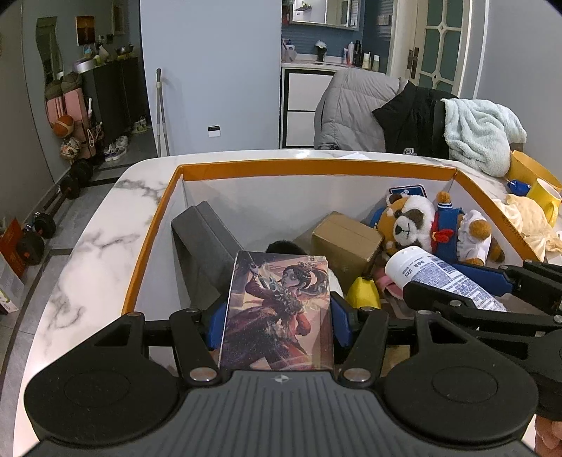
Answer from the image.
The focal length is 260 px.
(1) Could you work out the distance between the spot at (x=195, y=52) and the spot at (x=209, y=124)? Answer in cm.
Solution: 53.0 centimeters
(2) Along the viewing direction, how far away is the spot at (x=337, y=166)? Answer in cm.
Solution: 22.8 centimeters
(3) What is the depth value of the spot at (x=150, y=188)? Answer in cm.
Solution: 39.5 centimeters
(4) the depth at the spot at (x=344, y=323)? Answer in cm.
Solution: 10.7 centimeters
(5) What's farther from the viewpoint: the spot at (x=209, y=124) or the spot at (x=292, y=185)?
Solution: the spot at (x=209, y=124)
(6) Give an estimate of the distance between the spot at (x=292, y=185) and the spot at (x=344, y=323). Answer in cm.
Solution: 15.4 centimeters
